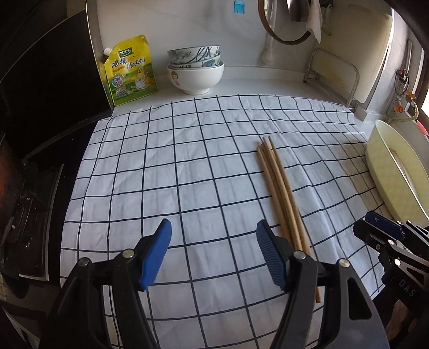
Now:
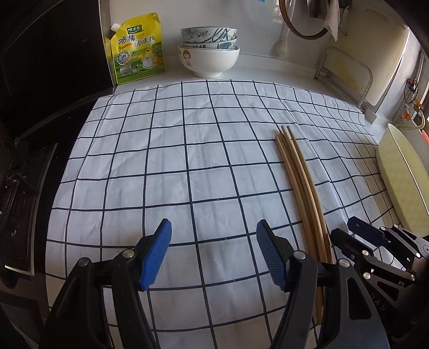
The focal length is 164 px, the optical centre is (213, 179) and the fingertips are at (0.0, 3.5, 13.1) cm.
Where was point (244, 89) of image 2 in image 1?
[229, 103]
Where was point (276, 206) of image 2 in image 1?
[254, 212]
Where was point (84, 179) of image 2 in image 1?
[91, 196]
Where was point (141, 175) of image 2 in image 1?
[139, 191]
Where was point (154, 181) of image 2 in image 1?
[150, 195]
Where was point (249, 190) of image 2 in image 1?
[230, 199]
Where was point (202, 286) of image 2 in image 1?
[189, 281]
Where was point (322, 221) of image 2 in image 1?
[299, 223]
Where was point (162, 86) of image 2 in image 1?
[155, 107]
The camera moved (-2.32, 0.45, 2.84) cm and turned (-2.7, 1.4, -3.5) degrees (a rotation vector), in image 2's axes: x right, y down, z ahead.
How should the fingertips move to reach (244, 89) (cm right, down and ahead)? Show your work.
Match in image 1: (229, 103)
Lens distortion: too large to triangulate
Depth by eye ~ 27.4 cm
Right of the camera ~ 5.8 cm
Down from the camera ~ -17.2 cm
From the fingertips = (right, down, depth) - fingertips = (5.8, -17.2, 27.4) - (0.0, 3.5, 13.1) = (5.8, -20.7, 14.3) cm
Is that point where the fingertips would close? no
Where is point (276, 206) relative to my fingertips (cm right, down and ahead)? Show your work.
Match in image 1: (254, 212)
Lens distortion: too large to triangulate
Depth by eye ~ 15.8 cm
Right of the camera ~ 6.4 cm
Down from the camera ~ 2.7 cm
From the fingertips = (right, down, depth) - fingertips = (6.4, 2.7, 15.8) - (0.0, 3.5, 13.1) = (6.4, -0.8, 2.7) cm
Is that point where the fingertips would close? no
